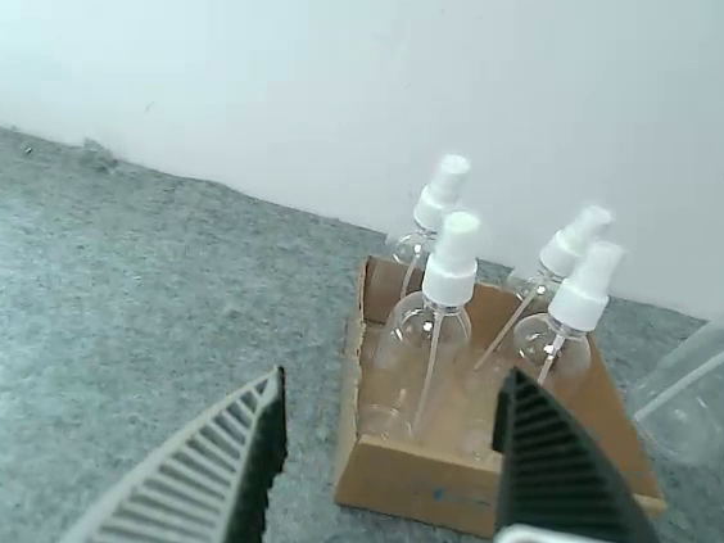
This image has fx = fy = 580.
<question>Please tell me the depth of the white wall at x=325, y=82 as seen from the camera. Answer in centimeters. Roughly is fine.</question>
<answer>48cm.</answer>
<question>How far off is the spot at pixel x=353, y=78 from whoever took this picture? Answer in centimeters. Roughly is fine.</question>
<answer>47cm.</answer>
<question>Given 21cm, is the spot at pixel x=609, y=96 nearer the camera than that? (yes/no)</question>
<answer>No.</answer>
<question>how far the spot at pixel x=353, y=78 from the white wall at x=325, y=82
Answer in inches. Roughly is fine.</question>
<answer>1in.</answer>
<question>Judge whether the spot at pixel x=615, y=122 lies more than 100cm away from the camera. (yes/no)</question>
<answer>No.</answer>
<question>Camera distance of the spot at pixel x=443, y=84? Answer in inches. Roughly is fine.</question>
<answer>19in.</answer>
